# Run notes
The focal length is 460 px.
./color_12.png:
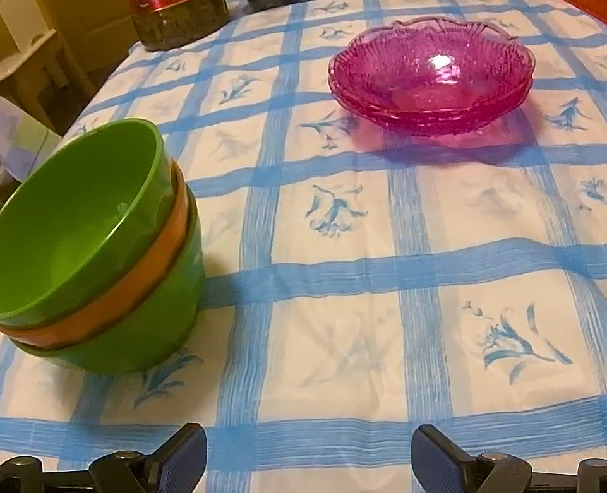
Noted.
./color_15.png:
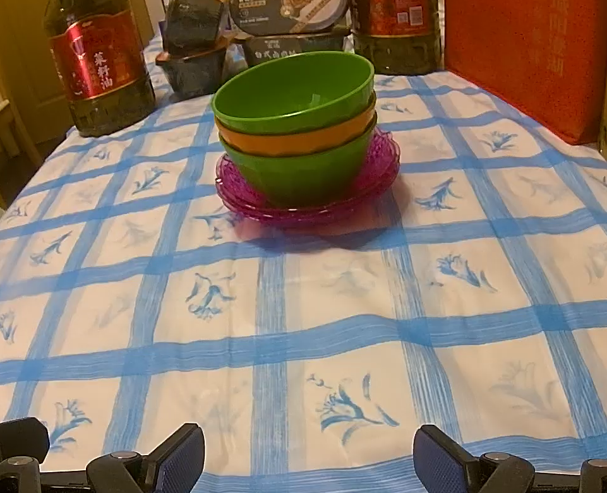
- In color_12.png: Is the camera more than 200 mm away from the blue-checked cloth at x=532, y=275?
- Yes.
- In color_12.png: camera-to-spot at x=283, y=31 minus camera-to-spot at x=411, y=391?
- The gap is 380 mm.
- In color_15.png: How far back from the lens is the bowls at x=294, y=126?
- Maybe 368 mm.
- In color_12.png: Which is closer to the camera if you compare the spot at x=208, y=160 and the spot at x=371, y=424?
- The closer one is the spot at x=371, y=424.
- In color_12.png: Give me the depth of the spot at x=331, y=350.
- Somewhere near 275 mm.
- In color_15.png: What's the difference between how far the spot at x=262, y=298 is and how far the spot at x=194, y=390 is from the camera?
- Estimated 61 mm.
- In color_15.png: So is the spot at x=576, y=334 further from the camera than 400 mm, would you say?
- No.
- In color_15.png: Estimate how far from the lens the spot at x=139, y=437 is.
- Close to 297 mm.
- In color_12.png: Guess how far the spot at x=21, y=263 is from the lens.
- About 289 mm from the camera.
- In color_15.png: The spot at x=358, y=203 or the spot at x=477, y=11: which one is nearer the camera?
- That's the spot at x=358, y=203.
